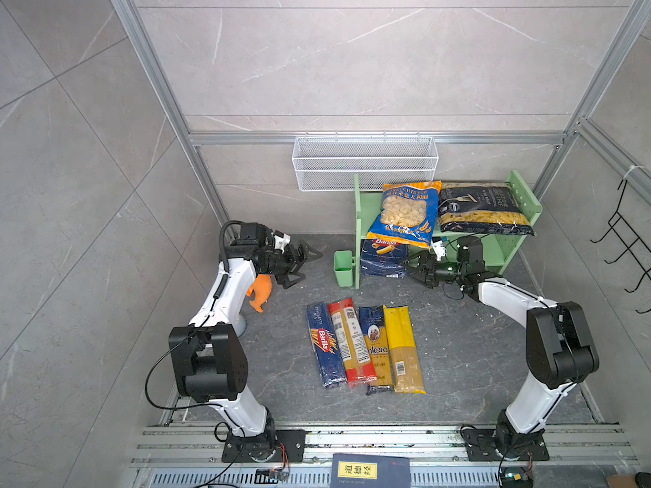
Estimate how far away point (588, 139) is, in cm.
83.8
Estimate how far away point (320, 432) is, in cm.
78.5
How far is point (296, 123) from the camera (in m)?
0.907
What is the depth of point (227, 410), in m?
0.533
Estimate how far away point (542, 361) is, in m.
0.503
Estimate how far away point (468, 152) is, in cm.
98.9
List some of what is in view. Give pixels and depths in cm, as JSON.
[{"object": "red pasta packet", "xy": [358, 364], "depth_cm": 85.4}, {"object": "blue orecchiette pasta bag", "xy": [408, 211], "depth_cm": 82.3}, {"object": "dark penne pasta bag", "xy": [465, 208], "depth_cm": 83.5}, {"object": "blue Barilla spaghetti box", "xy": [324, 332], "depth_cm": 90.8}, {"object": "small green cup", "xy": [344, 272], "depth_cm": 100.6}, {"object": "aluminium rail frame", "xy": [166, 458], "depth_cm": 74.1}]
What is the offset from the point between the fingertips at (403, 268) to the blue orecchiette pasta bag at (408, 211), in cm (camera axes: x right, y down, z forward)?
0.7, -15.9, -5.9
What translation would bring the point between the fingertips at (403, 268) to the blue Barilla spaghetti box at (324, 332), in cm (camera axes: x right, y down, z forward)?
-23.8, 19.9, 2.7
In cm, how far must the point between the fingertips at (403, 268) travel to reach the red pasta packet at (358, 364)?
30.9
